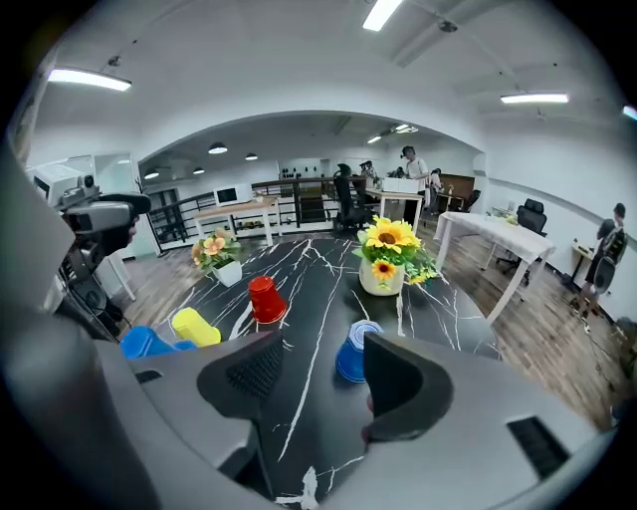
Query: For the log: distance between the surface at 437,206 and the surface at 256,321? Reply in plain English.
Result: From the surface at 437,206 to the surface at 256,321 it is 230.7 in.
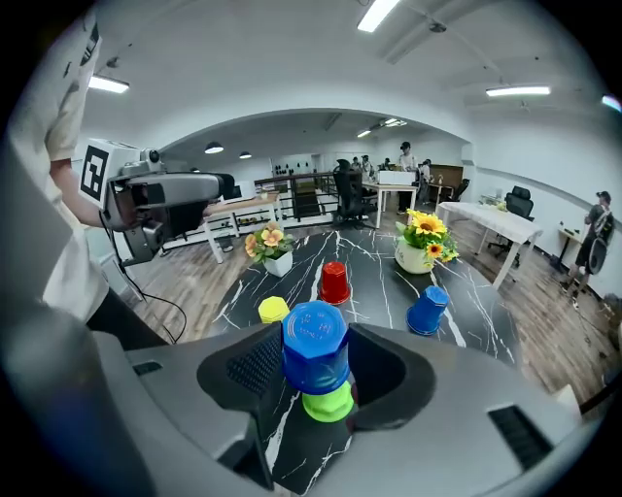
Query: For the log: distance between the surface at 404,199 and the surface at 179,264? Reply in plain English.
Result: From the surface at 404,199 to the surface at 179,264 it is 185.3 in.
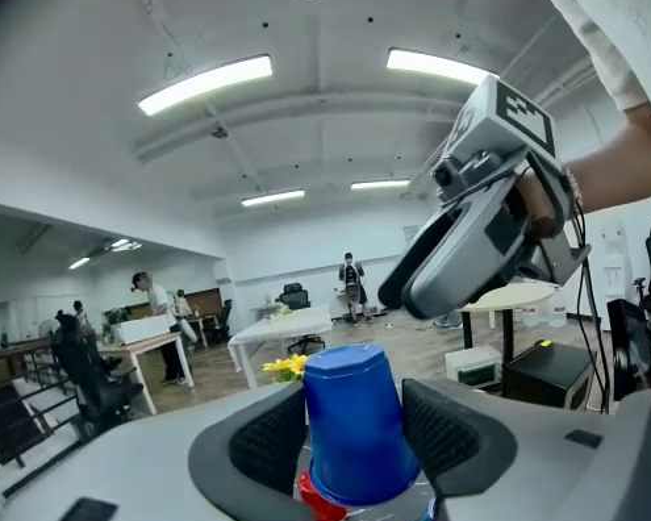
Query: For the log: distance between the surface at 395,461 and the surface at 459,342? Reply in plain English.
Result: From the surface at 395,461 to the surface at 459,342 it is 113.9 in.
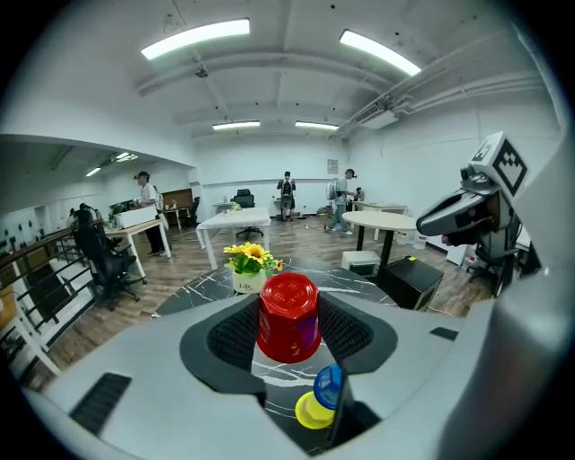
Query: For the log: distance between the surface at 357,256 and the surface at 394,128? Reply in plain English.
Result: From the surface at 357,256 to the surface at 394,128 it is 147.7 in.
